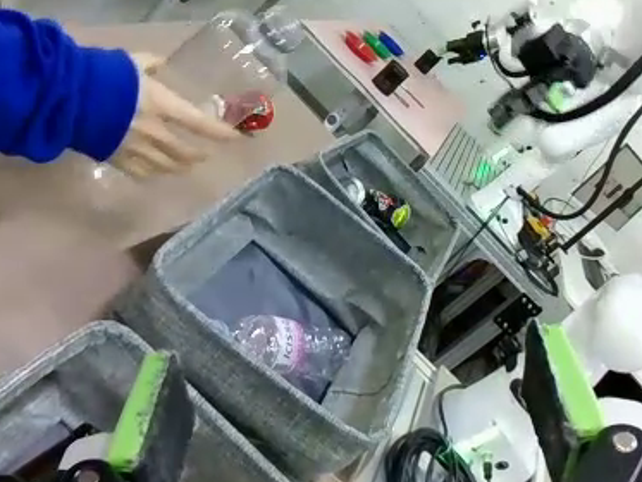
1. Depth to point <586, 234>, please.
228.4cm
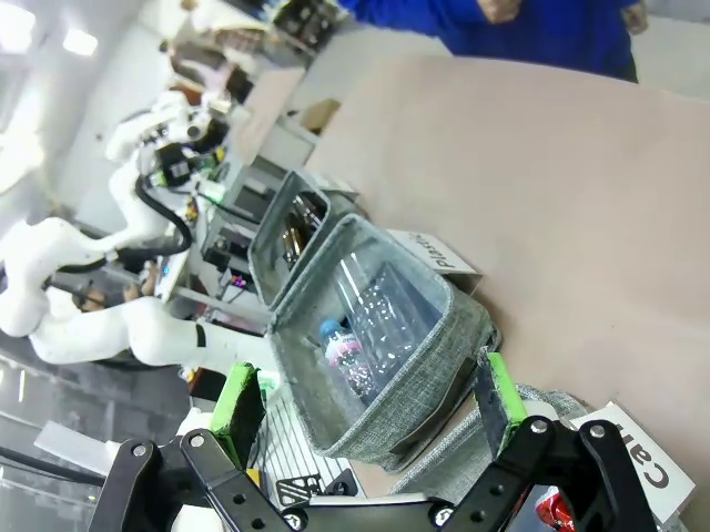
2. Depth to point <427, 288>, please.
50.4cm
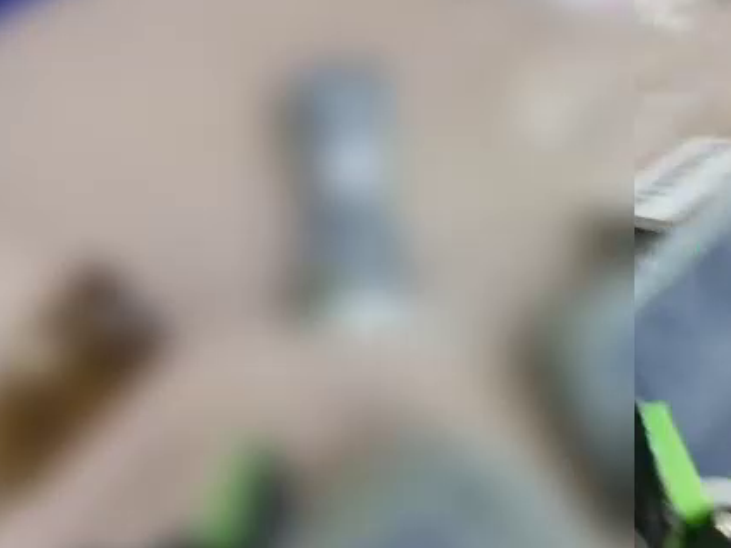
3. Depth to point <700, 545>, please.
8.8cm
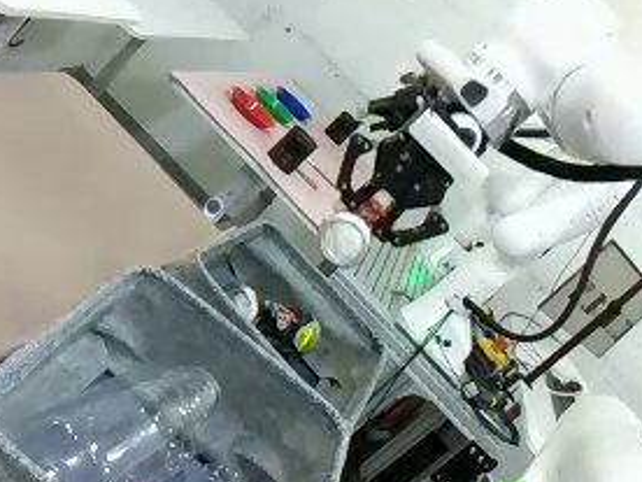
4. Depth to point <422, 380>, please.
192.5cm
